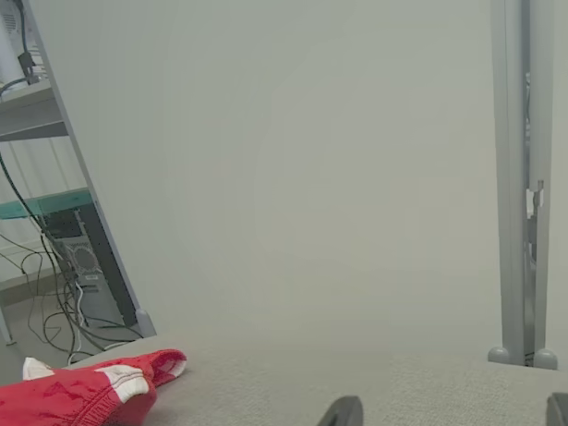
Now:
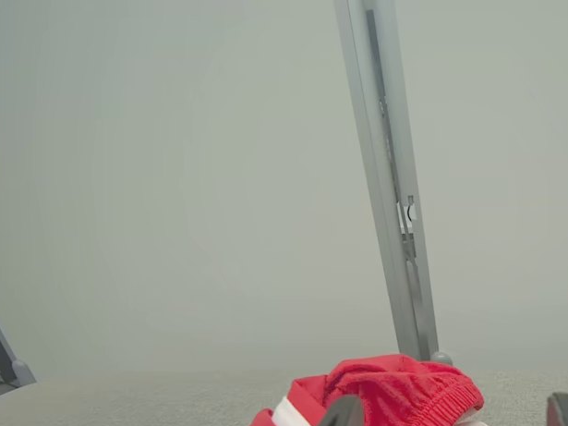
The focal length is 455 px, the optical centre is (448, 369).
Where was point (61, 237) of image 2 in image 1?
[191, 197]
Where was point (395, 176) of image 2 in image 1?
[526, 158]
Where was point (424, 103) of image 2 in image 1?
out of view
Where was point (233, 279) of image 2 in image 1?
[345, 252]
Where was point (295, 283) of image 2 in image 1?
[405, 262]
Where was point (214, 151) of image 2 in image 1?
[343, 121]
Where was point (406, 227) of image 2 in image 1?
[531, 213]
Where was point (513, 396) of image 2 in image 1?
out of view
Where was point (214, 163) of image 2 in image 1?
[342, 133]
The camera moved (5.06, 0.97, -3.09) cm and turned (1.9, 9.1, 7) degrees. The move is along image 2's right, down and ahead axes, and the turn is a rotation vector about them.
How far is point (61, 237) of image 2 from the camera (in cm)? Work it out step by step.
Match in image 1: (191, 197)
Lens distortion: too large to triangulate
Depth ~ 85.2 cm
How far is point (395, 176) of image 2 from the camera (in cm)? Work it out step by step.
Match in image 1: (526, 158)
Lens distortion: small
Without the rotation = (526, 158) rotated by (-1.9, -9.1, -7) degrees = (428, 175)
Parallax in x = 428 - 395 = 33 px
Pixels from centre = 428 - 448 = -20 px
Depth = (focal length * move right - pixels from centre * move ahead) / parallax = (455 * 5.06 - (-20) * (-3.09)) / 33 = (2302.3 - 61.8) / 33 = 2240.5 / 33 = 67.9 cm
